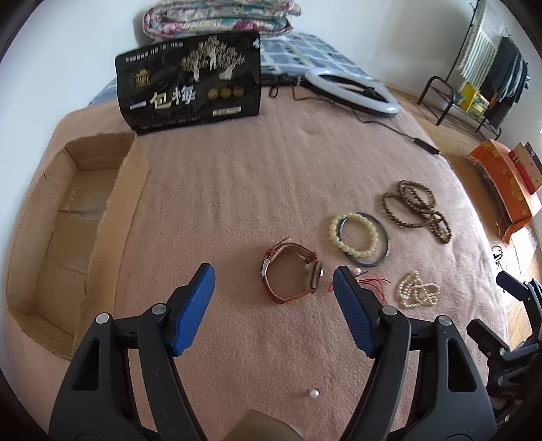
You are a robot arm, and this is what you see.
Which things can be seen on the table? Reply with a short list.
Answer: bracelets, a black patterned box, an open brown box, a cable
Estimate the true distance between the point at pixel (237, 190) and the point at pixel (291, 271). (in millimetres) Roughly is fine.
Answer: 114mm
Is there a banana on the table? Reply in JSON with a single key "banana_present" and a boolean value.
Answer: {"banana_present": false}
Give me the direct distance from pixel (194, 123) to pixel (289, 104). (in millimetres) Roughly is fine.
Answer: 186mm
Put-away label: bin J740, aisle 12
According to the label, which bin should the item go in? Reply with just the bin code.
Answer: J740
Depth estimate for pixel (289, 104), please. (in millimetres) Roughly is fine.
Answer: 371mm
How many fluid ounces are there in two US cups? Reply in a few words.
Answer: 16 fluid ounces
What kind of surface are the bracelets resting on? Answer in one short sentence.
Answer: They are resting on a light wooden tabletop.
